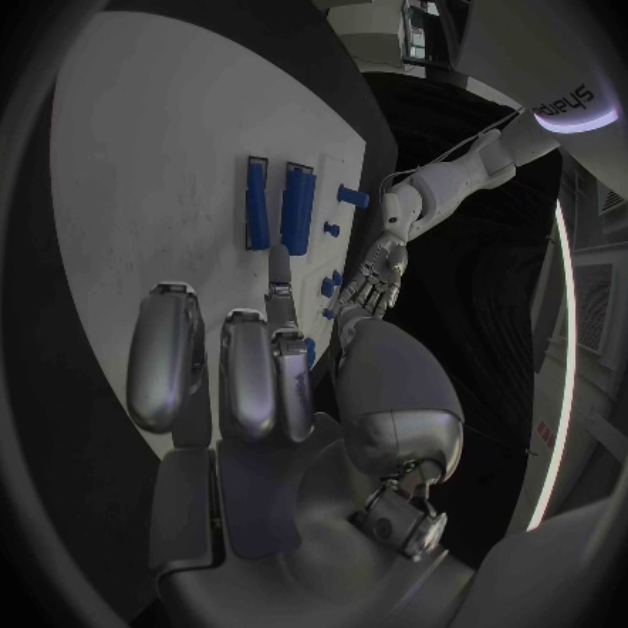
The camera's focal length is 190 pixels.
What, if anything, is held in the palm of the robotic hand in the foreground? Nothing
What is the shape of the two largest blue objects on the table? Long and rectangular
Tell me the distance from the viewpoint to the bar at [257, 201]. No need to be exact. roughly 13 cm
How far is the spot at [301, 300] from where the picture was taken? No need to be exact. roughly 26 cm
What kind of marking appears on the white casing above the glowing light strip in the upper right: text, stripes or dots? Text
